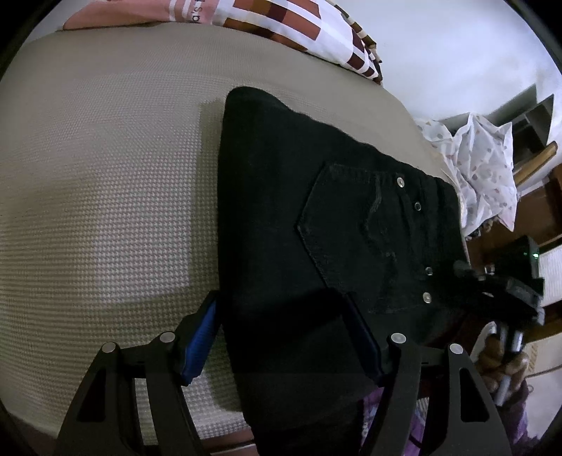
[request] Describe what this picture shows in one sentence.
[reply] A dark garment with metal buttons lies on a beige textured surface, with black gripper fingers in the foreground and another hand-held device at the right.
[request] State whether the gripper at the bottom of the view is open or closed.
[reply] Open
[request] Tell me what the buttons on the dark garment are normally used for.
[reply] They are used to fasten clothing.
[request] Depth of the beige waffle-weave bedspread located at (x=105, y=193) from the viewer? (Unit: millimeters) Format: JSON
[reply] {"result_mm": 106}
[request] How far off is the point at (x=139, y=109) from whoever took this picture? (Unit: millimeters) Format: JSON
[reply] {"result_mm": 132}
[request] What's the distance to the point at (x=350, y=359) from the camera position? (Unit: millimeters) Format: JSON
[reply] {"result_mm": 114}
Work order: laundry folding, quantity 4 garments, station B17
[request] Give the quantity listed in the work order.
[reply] 4 garments
